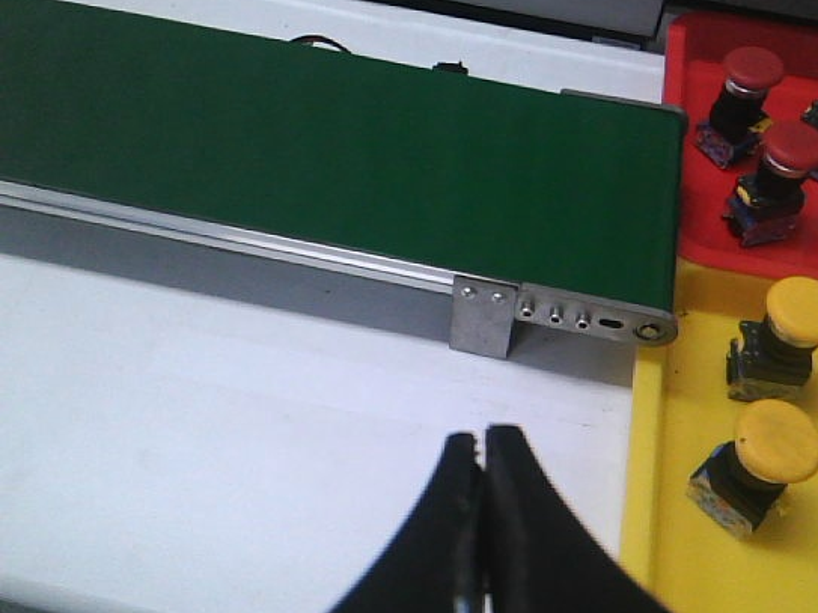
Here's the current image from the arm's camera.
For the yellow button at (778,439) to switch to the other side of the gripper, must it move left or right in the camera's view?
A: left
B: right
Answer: A
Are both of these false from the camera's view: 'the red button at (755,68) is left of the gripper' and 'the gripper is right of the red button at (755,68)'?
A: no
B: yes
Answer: B
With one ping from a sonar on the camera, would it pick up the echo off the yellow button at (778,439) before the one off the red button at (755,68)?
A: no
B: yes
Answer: B
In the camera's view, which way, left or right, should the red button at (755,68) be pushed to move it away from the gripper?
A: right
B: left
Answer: A
